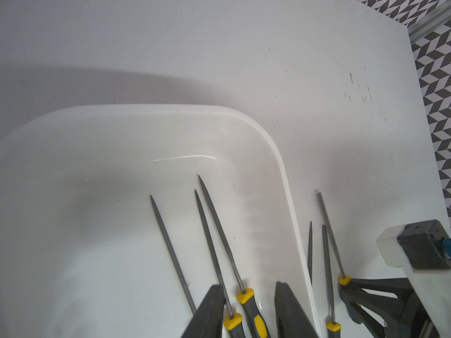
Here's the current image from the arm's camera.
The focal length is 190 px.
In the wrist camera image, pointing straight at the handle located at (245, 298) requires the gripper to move down.
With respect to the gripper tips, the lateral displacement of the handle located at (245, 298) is 1.1 cm to the right.
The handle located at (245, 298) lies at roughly 19.0 cm from the camera.
